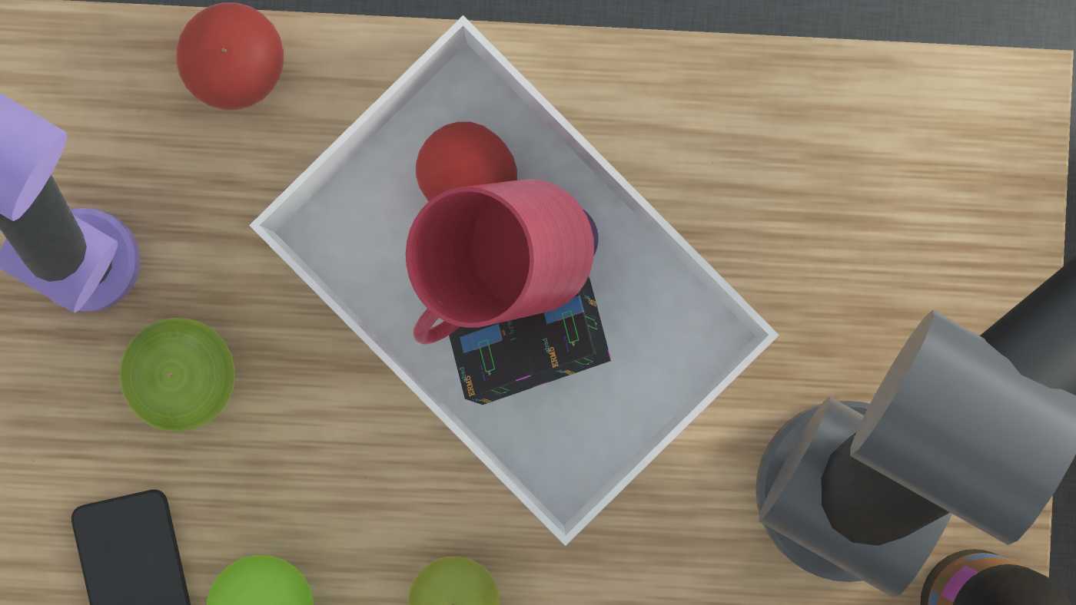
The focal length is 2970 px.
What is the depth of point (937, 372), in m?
1.66
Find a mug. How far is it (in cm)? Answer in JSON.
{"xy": [492, 255], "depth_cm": 201.1}
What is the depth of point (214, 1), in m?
2.73
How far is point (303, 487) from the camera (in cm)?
209.6
